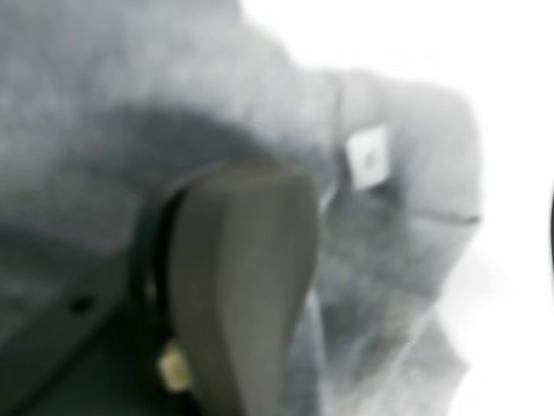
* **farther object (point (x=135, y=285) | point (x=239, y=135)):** point (x=239, y=135)
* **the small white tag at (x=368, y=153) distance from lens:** 18 centimetres
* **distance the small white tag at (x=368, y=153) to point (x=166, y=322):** 10 centimetres
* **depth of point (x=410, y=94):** 19 centimetres
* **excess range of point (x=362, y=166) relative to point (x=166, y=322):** 9 centimetres
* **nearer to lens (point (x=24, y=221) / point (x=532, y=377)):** point (x=24, y=221)
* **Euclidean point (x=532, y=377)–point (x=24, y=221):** 17 centimetres
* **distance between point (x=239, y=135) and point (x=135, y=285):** 9 centimetres
